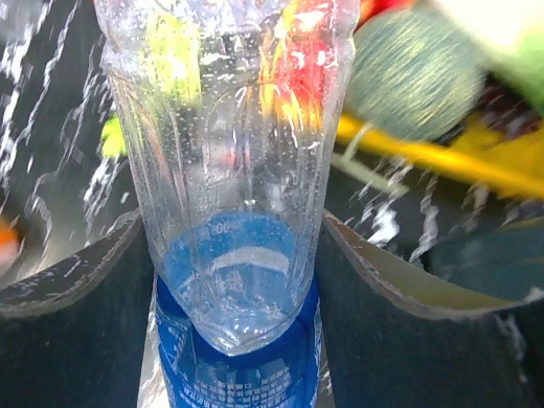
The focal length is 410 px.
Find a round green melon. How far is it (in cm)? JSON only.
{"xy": [417, 81], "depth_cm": 31.9}
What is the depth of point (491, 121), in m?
0.48
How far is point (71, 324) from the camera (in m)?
0.07
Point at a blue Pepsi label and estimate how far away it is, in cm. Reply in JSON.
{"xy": [273, 379], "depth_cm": 12.2}
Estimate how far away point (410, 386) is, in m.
0.07
